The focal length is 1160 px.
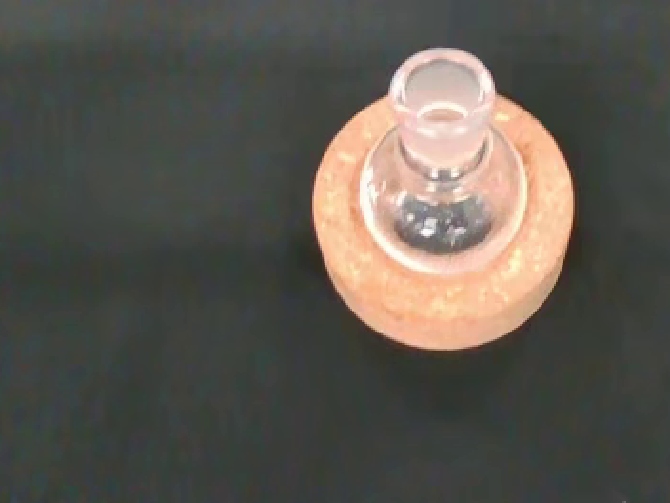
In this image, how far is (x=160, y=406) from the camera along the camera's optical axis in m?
0.36

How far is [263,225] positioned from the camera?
379mm

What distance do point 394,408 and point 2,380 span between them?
0.12 metres

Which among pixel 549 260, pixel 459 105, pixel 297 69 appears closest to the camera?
pixel 459 105

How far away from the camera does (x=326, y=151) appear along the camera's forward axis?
15.21 inches

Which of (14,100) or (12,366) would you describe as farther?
(14,100)

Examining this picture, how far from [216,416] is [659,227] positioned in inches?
5.96

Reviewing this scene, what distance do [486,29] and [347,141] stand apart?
78mm

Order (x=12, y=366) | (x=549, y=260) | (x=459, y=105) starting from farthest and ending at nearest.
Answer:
(x=12, y=366), (x=549, y=260), (x=459, y=105)

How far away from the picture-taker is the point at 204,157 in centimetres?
39.0

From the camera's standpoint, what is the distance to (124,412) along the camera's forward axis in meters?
0.36

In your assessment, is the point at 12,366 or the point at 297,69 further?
the point at 297,69

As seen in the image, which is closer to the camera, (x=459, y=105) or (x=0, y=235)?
(x=459, y=105)

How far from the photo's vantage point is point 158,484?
1.156 ft

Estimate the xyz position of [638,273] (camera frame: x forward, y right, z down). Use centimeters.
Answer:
(36.2, 9.5, 0.7)

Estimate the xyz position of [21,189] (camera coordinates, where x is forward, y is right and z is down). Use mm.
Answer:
(391, -103, -21)

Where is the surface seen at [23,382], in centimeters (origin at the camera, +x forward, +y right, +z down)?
(36.7, -9.6, 4.0)

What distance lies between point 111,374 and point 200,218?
0.188 ft

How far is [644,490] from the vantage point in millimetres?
339

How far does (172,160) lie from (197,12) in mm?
58

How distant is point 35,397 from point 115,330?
31 mm

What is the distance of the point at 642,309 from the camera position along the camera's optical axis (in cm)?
35.8

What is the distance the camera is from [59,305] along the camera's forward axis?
0.38 meters
